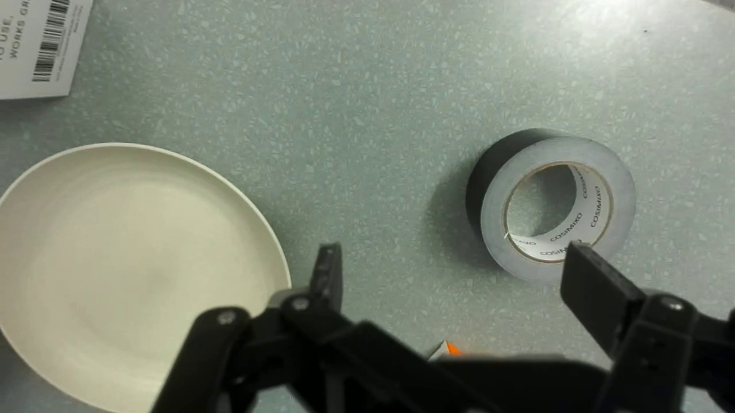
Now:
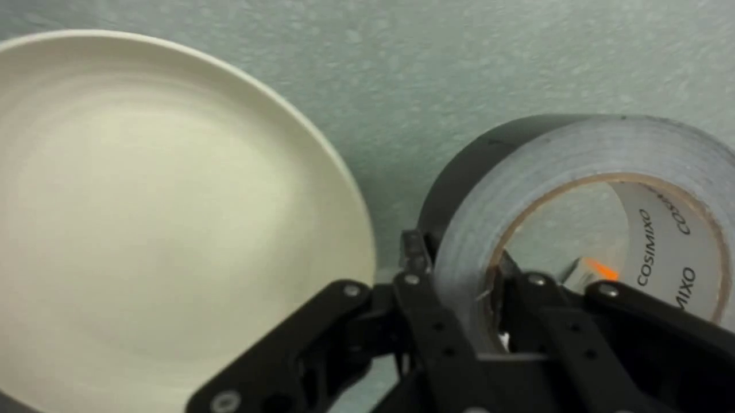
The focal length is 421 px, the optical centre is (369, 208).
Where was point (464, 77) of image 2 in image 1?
[375, 206]
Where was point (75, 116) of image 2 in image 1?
[124, 182]
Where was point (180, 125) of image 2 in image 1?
[188, 200]
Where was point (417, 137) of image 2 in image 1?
[340, 237]
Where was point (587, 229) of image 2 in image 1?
[451, 322]
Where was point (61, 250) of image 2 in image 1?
[88, 262]
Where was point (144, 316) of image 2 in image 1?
[131, 318]
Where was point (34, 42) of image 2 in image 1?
[116, 145]
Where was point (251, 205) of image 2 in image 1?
[221, 259]
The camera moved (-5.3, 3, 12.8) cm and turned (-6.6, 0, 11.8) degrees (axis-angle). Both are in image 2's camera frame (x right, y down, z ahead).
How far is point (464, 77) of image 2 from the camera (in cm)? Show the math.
In image 1: (375, 206)
Lens distortion: small
Corrected for the turn = (375, 206) rotated by (6.6, 0, -11.8) degrees = (369, 156)
Disparity in x = 369 - 464 = -95 px
Pixels from centre = 369 - 369 = 0 px
Depth = (focal length * move right - pixels from centre * move ahead) / disparity = (421 * (-5.3) - 0 * 12.8) / (-95) = (-2231.3 - 0) / (-95) = -2231.3 / (-95) = 23.5 cm
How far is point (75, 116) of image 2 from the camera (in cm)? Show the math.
In image 1: (124, 182)
Lens distortion: small
Corrected for the turn = (124, 182) rotated by (6.6, 0, -11.8) degrees = (117, 185)
Disparity in y = 185 - 116 = 69 px
Pixels from centre = 185 - 208 = -23 px
Depth = (focal length * move down - pixels from centre * move ahead) / disparity = (421 * 3 - (-23) * 12.8) / 69 = (1263 - (-294.4)) / 69 = 1557.4 / 69 = 22.6 cm
